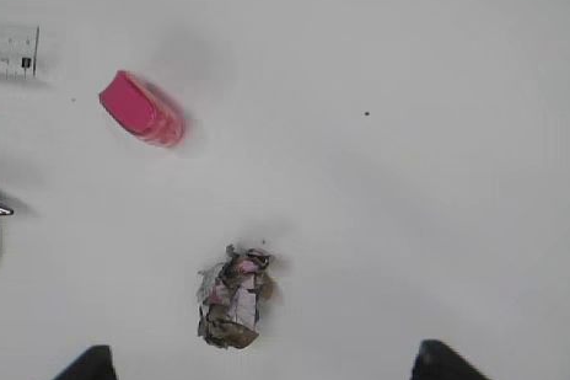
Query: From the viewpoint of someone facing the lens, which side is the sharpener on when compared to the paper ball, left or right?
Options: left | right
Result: right
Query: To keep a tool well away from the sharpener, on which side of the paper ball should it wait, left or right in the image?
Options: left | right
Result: right
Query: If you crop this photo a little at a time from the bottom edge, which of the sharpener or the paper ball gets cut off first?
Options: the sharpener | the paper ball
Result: the paper ball
